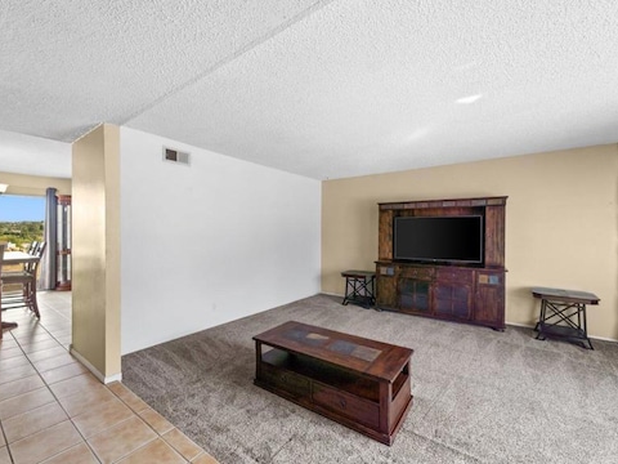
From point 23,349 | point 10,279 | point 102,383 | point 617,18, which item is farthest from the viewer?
point 10,279

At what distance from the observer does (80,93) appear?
1864mm

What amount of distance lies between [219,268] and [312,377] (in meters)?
2.15

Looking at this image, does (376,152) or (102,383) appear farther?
(376,152)

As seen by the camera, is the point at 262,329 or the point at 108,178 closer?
the point at 108,178

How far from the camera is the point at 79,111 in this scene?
2.12 meters

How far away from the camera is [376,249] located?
5.35 meters

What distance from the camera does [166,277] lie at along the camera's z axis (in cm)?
317

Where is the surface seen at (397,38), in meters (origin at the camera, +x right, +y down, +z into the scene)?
(0.45, -1.03, 1.61)

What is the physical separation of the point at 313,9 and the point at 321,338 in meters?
2.19

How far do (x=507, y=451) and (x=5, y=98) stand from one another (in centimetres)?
401

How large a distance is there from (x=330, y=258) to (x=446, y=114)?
11.8 feet

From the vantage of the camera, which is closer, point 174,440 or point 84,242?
point 174,440

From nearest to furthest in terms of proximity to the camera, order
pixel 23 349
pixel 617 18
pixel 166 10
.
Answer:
pixel 166 10
pixel 617 18
pixel 23 349

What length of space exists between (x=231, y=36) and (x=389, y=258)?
4120mm

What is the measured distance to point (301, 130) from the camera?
305 centimetres

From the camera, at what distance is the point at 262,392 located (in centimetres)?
229

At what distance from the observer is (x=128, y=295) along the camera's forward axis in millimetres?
2812

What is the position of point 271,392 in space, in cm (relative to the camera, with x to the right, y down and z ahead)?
(-32, 128, 229)

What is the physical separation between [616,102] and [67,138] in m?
4.88

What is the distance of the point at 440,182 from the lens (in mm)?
4773

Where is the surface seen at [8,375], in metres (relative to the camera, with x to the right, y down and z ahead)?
(-2.64, 1.26, 2.26)

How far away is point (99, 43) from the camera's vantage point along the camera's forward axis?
139 centimetres
